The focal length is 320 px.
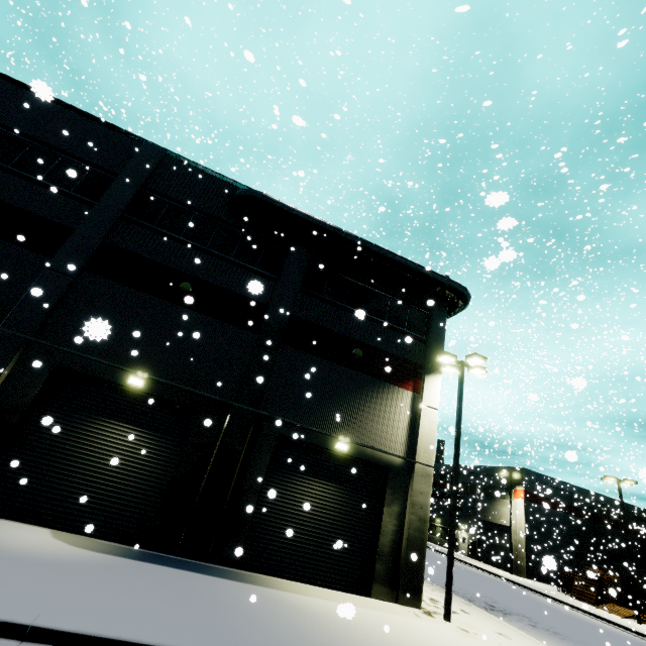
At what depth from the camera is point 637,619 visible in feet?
78.3

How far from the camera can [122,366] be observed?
1136cm

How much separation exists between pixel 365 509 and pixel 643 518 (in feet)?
171

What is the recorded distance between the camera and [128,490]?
420 inches

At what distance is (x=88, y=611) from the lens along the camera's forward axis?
229 inches

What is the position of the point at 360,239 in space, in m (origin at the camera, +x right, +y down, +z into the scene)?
(1.84, -4.06, 15.73)

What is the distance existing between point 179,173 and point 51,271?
22.8 feet

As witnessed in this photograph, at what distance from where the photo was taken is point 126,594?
6.82 m

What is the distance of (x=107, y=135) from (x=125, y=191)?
3.32 meters

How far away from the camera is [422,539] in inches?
500

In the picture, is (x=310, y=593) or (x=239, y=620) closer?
(x=239, y=620)

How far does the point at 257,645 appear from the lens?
6.28 m

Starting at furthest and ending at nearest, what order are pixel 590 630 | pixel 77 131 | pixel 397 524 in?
pixel 590 630, pixel 77 131, pixel 397 524

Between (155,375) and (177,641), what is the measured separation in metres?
8.05

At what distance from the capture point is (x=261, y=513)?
11.7 meters

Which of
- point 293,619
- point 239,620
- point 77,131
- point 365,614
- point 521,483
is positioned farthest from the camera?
point 521,483

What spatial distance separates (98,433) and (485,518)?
151ft

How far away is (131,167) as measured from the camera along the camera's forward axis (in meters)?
14.3

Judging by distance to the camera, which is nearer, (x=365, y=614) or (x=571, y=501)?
(x=365, y=614)

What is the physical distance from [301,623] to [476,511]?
4388 centimetres

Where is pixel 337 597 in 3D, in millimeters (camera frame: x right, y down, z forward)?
(478, 8948, 10547)

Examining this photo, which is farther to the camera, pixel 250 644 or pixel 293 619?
pixel 293 619

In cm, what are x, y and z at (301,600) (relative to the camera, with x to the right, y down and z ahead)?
(-63, 802, 934)
